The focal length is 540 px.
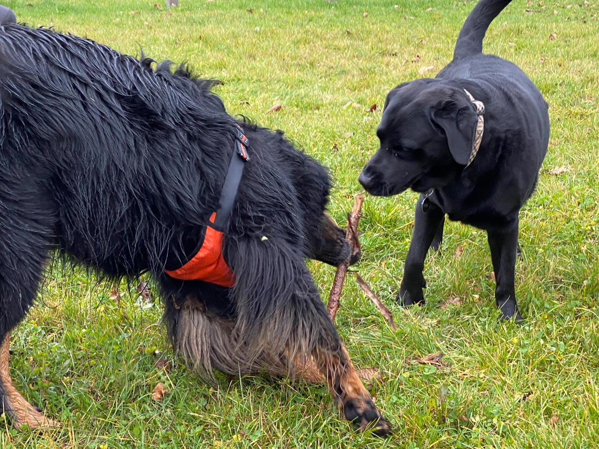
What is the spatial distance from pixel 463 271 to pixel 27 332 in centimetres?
243

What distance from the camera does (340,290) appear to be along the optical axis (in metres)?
2.54

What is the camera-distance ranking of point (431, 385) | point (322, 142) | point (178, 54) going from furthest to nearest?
point (178, 54) > point (322, 142) > point (431, 385)

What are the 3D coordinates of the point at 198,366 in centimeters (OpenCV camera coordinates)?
(-46, 65, 246)

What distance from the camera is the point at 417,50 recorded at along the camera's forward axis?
8055 millimetres

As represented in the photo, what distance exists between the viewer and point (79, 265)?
7.02 ft

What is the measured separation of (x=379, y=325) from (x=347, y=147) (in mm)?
2239

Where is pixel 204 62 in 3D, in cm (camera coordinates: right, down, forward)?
(-130, -223, 739)

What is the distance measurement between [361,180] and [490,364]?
1.05 meters

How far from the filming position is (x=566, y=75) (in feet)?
21.4

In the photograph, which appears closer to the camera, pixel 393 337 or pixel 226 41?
pixel 393 337

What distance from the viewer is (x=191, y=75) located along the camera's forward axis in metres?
2.16

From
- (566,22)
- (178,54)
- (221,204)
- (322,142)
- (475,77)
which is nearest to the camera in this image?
(221,204)

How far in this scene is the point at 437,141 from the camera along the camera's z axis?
2531 mm

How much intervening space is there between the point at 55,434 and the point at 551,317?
7.97 ft

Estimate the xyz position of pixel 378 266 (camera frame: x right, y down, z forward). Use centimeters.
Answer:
(51, 27, 344)

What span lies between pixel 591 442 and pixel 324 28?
8609 mm

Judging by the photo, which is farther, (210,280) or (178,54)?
(178,54)

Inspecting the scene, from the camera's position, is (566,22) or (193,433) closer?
(193,433)

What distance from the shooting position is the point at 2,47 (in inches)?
69.1

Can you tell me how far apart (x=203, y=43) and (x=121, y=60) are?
22.6 feet

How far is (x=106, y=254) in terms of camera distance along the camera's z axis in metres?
1.96

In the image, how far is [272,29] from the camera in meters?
9.17
